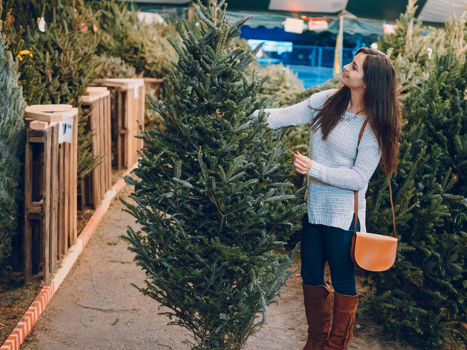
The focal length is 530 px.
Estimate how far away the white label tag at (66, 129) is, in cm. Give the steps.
Edges: (64, 115), (62, 143)
Actual size ≈ 23.5 cm
Size in pixels = sqrt((64 - 62)^2 + (143 - 115)^2) = 28 px
Depth = focal length * actual size / size in pixels = 530 * 23.5 / 28 = 444.8 cm
